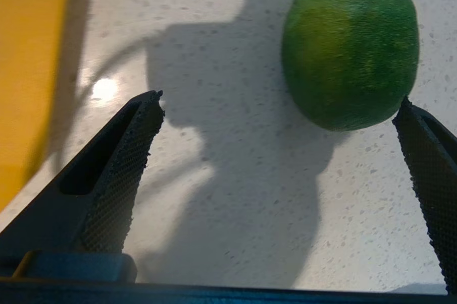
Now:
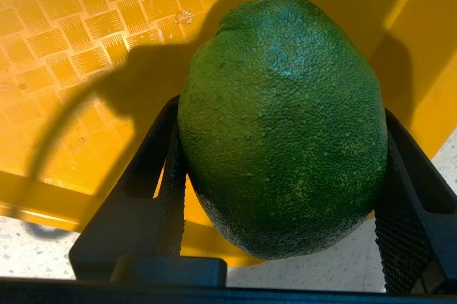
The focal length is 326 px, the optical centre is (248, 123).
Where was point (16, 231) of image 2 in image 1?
out of view
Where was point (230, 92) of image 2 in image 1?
moved
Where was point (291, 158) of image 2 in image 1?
moved
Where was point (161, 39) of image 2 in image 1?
out of view
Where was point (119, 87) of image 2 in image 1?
out of view
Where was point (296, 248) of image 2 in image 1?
on the gripper
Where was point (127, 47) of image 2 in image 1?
out of view
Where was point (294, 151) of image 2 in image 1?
moved
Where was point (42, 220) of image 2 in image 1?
out of view
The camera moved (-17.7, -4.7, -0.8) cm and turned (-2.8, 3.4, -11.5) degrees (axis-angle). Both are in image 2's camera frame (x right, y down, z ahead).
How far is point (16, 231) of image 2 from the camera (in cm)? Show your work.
Same point in image 1: out of view, so can't triangulate
Depth ≈ 14.6 cm
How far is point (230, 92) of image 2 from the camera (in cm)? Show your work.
Same point in image 1: it moved, so can't triangulate
Depth ≈ 7.5 cm
